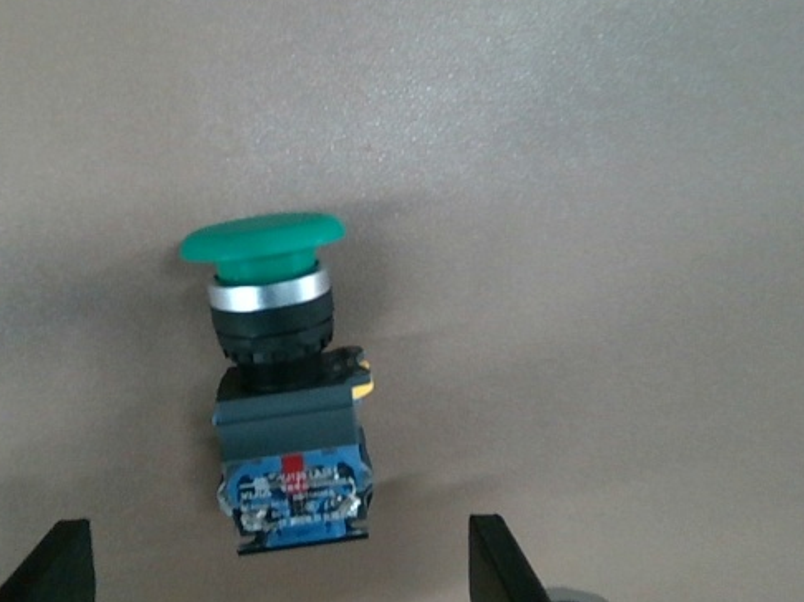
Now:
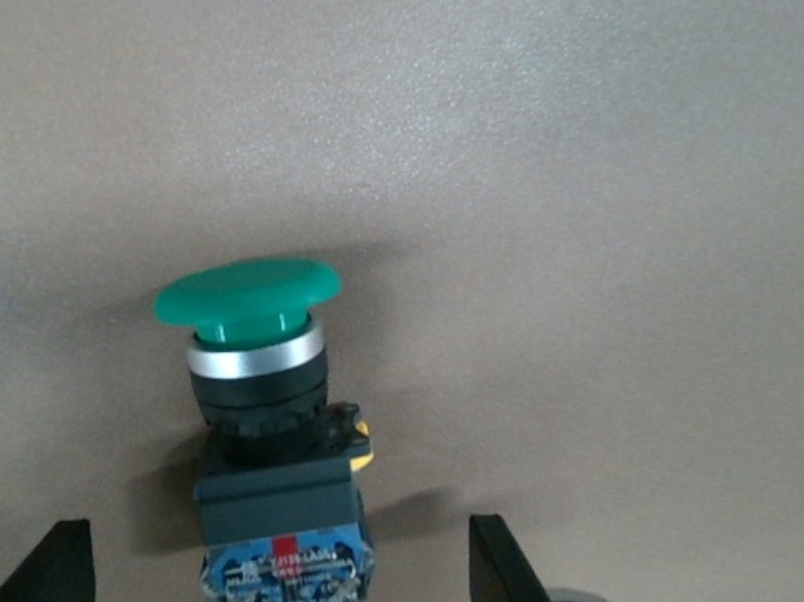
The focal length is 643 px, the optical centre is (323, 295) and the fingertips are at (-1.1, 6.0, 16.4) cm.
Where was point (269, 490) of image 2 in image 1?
[279, 413]
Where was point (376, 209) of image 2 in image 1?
[379, 170]
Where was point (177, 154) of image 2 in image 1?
[202, 119]
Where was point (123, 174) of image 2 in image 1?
[152, 136]
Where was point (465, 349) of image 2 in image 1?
[465, 317]
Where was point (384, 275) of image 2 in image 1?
[387, 231]
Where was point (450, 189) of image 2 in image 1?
[447, 152]
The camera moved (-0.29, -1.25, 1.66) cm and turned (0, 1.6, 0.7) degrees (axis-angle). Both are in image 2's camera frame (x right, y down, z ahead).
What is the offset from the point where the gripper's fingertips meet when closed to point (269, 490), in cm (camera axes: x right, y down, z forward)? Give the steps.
Match in image 1: (279, 413)
Lens distortion: small
With the camera's turn undone = (279, 413) rotated by (0, -1.6, -0.7) degrees = (262, 414)
Disparity in y = 414 - 490 = -76 px
Pixels from centre = 414 - 295 = 119 px
Depth = (focal length * move down - pixels from centre * move ahead) / disparity = (643 * (-1.25) - 119 * 1.66) / (-76) = (-803.75 - 197.54) / (-76) = -1001.29 / (-76) = 13.2 cm
Right of the camera = (x - centre x) * depth / focal length = (269 - 323) * 13.2 / 643 = -1.1 cm
Down from the camera = (y - centre y) * depth / focal length = (490 - 295) * 13.2 / 643 = 4.0 cm
Offset = (right, down, depth) - fingertips = (-1.1, 4.0, 13.2) - (-1.1, 6.0, 16.4) = (0.0, -2.0, -3.2) cm
Between the fingers? no
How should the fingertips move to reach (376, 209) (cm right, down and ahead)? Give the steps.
Match in image 1: (379, 170)
Lens distortion: small
With the camera's turn undone = (379, 170) rotated by (0, -1.6, -0.7) degrees = (359, 170)
Disparity in y = 170 - 209 = -39 px
Pixels from centre = 170 - 295 = -125 px
Depth = (focal length * move down - pixels from centre * move ahead) / disparity = (643 * (-1.25) - (-125) * 1.66) / (-39) = (-803.75 - (-207.5)) / (-39) = -596.25 / (-39) = 15.3 cm
Right of the camera = (x - centre x) * depth / focal length = (376 - 323) * 15.3 / 643 = 1.3 cm
Down from the camera = (y - centre y) * depth / focal length = (209 - 295) * 15.3 / 643 = -2.0 cm
Offset = (right, down, depth) - fingertips = (1.3, -2.0, 15.3) - (-1.1, 6.0, 16.4) = (2.4, -8.0, -1.1) cm
Between the fingers? no
